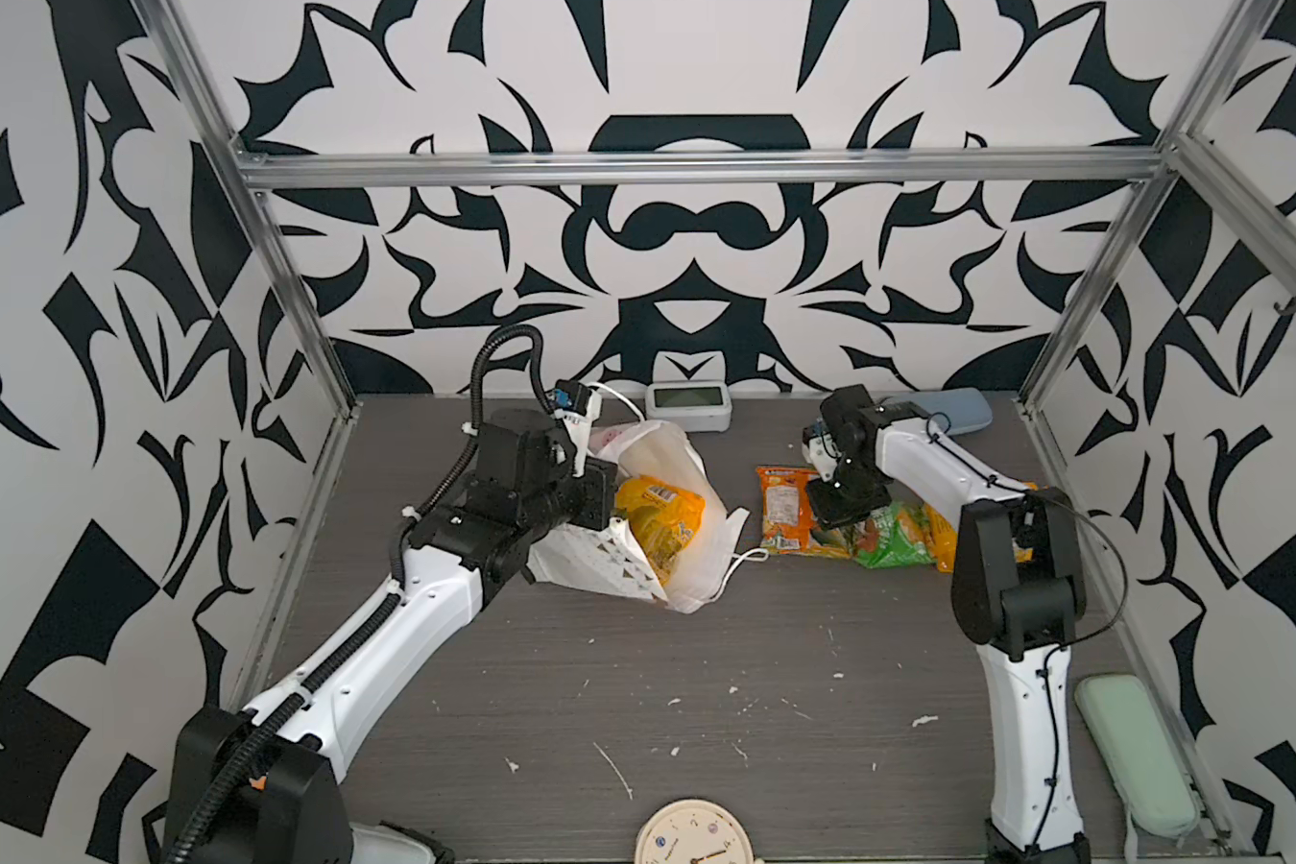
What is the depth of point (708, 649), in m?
0.947
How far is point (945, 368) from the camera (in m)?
1.245
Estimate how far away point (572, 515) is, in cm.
72.8
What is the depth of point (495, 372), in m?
1.243
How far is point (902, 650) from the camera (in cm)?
94.8
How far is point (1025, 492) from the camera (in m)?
0.639
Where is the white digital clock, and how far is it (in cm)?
(696, 402), 129.4 cm
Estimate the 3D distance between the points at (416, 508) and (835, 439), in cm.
52.1
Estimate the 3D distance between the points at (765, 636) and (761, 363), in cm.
48.9
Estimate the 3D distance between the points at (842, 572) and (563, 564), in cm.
39.8
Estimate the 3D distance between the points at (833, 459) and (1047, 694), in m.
0.404
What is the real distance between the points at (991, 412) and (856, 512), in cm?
38.7
